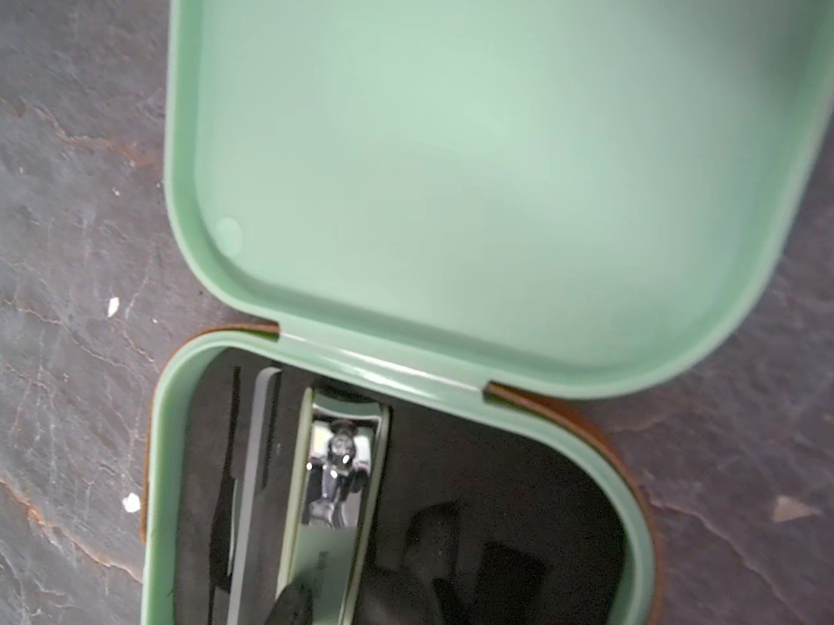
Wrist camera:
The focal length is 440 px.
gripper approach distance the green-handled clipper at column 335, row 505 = 0.8 centimeters
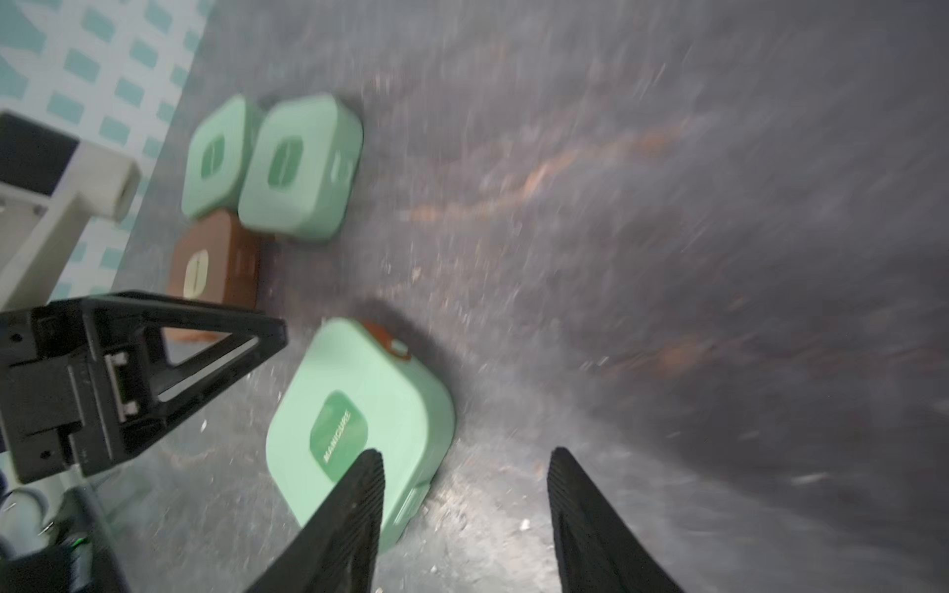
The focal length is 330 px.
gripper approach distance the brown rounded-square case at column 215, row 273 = 20.4 centimeters
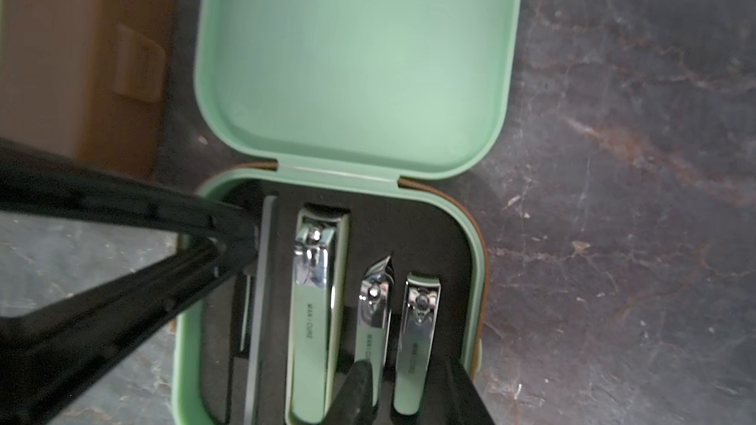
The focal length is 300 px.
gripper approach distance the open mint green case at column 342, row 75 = 6.4 centimeters
